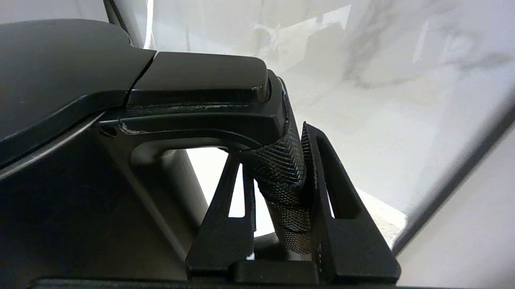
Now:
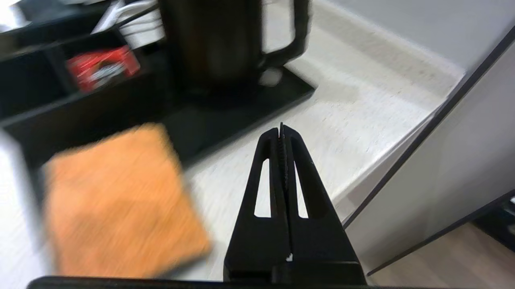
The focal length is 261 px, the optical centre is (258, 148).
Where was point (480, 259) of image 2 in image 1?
out of view
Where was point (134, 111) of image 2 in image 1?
out of view
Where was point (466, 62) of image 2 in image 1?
[402, 210]
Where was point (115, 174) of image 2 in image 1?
out of view
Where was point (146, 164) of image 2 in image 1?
out of view
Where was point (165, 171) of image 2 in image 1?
out of view
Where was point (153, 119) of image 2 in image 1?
out of view
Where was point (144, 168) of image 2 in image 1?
out of view
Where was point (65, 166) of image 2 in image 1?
out of view
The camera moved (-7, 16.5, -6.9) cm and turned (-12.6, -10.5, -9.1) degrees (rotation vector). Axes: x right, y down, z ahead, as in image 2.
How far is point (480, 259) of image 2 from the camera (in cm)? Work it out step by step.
Match in image 1: out of view, so can't triangulate
Estimated depth ≈ 100.8 cm
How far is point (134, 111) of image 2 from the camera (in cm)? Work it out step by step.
Match in image 1: out of view, so can't triangulate
Estimated depth ≈ 33.2 cm
